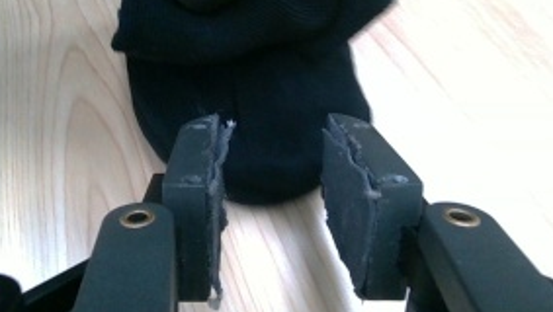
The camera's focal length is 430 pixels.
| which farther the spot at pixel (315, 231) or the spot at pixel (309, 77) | The spot at pixel (315, 231) |
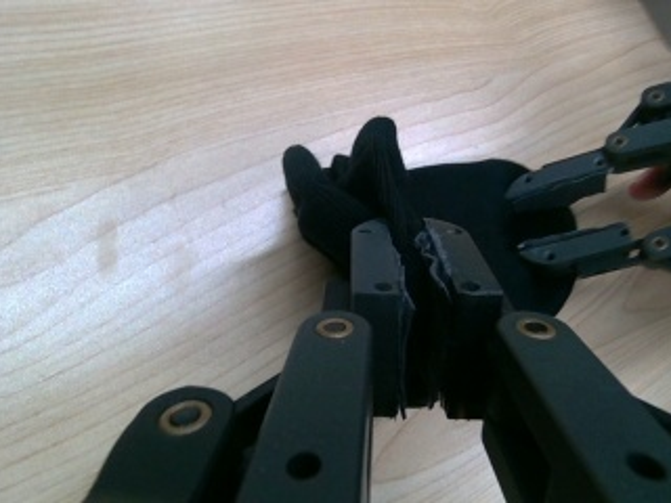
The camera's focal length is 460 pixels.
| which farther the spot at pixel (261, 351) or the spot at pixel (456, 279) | The spot at pixel (261, 351) |
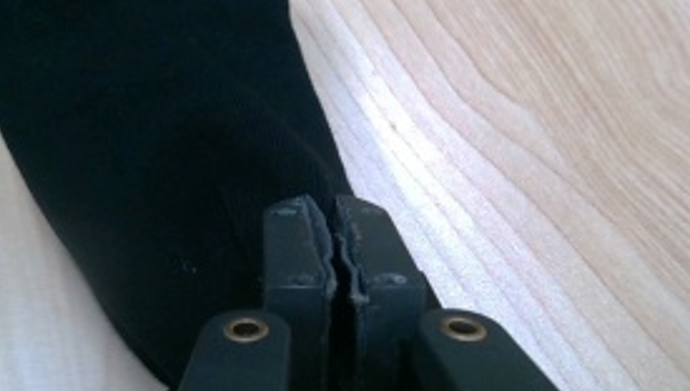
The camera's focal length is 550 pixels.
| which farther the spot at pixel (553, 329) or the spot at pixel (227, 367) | The spot at pixel (553, 329) |
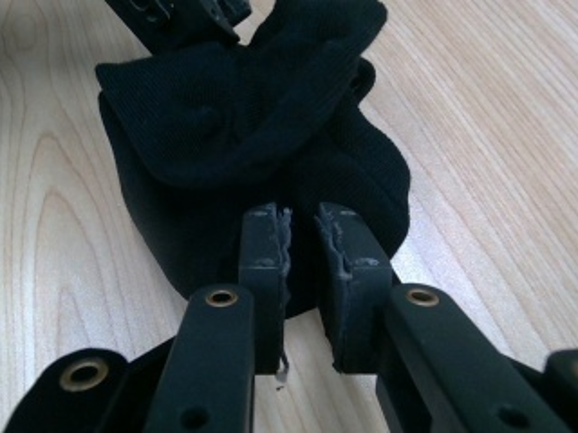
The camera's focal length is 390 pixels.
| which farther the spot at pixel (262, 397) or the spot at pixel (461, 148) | The spot at pixel (461, 148) |
